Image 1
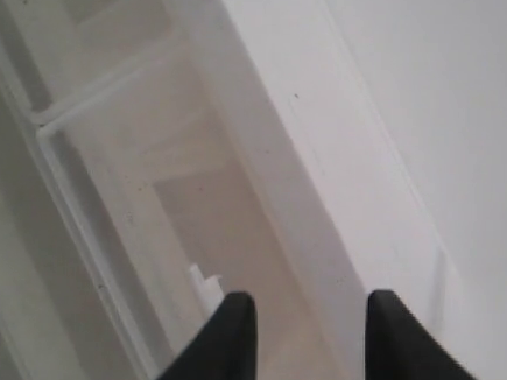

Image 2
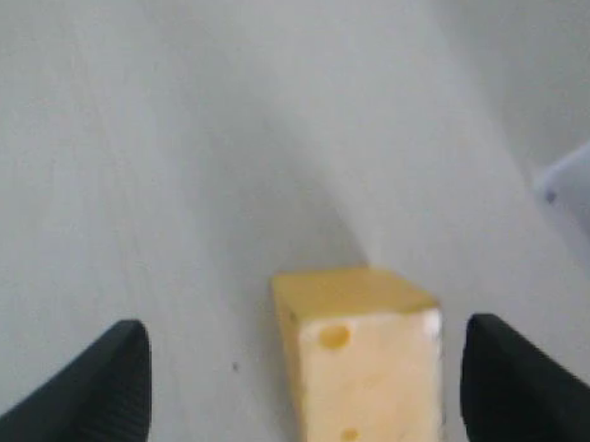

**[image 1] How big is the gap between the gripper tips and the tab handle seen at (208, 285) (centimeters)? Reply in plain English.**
Distance from the fingertips to the tab handle seen at (208, 285): 10.1cm.

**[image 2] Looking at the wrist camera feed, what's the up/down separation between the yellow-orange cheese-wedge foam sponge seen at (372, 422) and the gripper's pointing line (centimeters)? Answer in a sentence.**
In the gripper's frame, the yellow-orange cheese-wedge foam sponge seen at (372, 422) sits relative to its pointing line, up or down, at 2.5cm down.

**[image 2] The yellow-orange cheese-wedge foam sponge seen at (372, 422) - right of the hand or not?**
yes

